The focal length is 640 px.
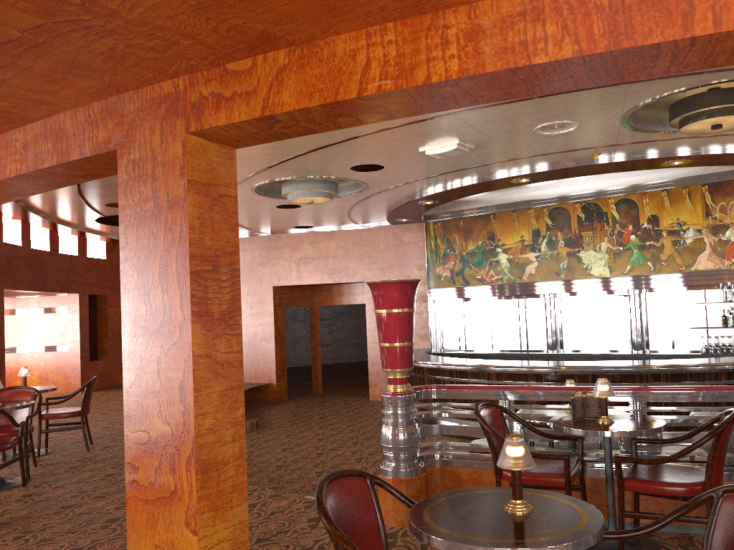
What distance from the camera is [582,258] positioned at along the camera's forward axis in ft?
35.4

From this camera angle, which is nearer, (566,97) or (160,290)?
(160,290)

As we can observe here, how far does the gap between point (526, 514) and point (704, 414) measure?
3221 mm

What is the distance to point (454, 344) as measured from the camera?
491 inches

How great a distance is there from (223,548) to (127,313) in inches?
35.3

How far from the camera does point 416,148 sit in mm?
7051

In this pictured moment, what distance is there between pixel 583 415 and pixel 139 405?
104 inches

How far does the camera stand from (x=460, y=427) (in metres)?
4.48

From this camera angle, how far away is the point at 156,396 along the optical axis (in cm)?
220

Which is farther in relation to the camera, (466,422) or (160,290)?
(466,422)

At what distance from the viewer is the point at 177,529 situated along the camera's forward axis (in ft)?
7.04

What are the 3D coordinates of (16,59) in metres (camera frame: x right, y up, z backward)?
(-1.09, 0.70, -1.98)

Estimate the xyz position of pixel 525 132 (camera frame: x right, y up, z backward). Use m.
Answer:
(1.64, 1.57, -6.60)

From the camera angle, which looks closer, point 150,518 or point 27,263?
point 150,518

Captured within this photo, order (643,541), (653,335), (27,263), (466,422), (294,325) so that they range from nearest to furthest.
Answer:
1. (643,541)
2. (466,422)
3. (653,335)
4. (27,263)
5. (294,325)

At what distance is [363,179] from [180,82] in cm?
646

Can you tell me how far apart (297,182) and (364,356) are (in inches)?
634

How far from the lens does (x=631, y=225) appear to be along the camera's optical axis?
33.8ft

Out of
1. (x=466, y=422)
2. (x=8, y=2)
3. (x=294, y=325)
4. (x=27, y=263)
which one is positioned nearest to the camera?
(x=8, y=2)

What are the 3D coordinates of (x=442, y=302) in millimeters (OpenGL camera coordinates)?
(1503, -373, -12632)

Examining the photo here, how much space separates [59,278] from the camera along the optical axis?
12.5m

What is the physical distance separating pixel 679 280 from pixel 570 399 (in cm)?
676

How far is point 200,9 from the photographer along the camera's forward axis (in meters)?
1.71
